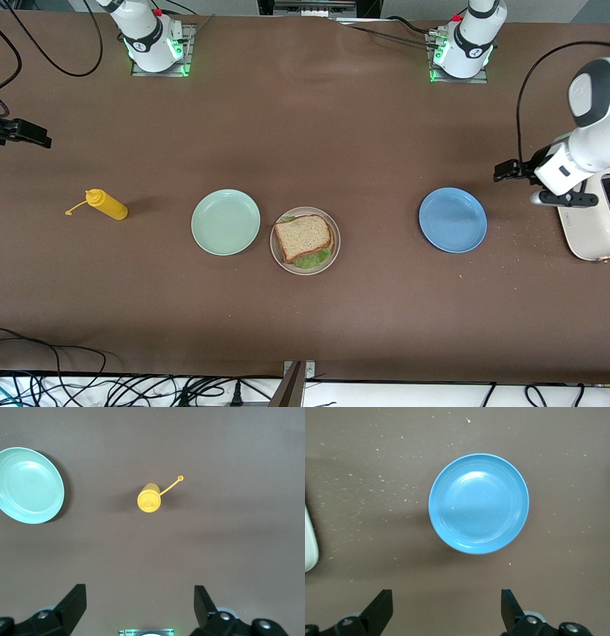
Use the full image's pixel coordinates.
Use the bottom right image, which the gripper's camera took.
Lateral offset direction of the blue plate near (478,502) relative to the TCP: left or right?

right

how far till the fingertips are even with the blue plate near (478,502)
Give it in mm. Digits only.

222

